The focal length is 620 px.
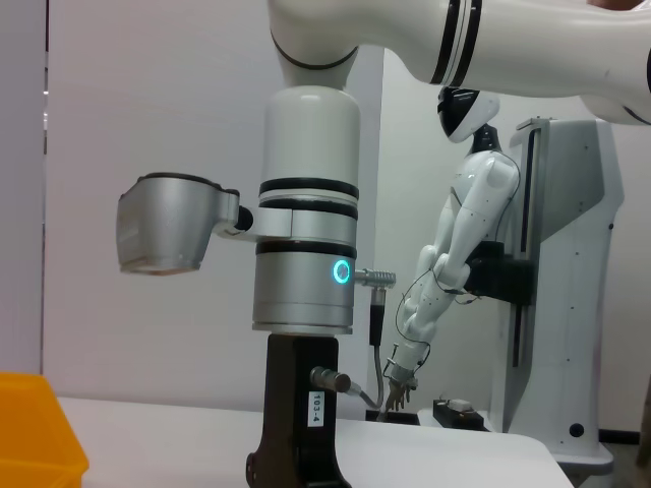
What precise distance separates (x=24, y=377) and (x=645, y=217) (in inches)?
104.41

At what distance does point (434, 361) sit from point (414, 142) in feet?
2.903

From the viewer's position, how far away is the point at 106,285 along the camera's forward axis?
0.765 meters

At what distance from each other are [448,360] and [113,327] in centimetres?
194.6

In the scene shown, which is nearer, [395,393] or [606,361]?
[395,393]

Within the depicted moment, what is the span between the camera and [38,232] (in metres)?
0.764

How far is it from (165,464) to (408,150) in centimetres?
201.9

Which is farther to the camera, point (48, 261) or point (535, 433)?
point (535, 433)

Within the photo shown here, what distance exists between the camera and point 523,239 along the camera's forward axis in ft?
6.362

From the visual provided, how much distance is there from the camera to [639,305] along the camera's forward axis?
8.548ft

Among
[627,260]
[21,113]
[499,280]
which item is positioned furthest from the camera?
[627,260]

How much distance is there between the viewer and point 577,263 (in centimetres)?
188.8

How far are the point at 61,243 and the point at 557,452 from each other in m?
1.728

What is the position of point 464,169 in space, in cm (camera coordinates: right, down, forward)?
(46.6, -24.8, 198.4)

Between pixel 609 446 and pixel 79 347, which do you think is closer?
pixel 79 347

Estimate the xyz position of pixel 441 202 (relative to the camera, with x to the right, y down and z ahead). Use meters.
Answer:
(0.490, -0.175, 2.462)

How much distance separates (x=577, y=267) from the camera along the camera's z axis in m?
1.890

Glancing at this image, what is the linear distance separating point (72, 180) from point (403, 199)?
1.820 meters

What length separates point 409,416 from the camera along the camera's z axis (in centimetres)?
240.0

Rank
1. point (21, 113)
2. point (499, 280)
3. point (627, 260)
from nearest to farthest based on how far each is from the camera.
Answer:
point (21, 113), point (499, 280), point (627, 260)

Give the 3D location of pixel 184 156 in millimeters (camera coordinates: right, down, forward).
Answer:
(-161, -109, 747)

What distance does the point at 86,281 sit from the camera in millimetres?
767

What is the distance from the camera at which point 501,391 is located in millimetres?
2030
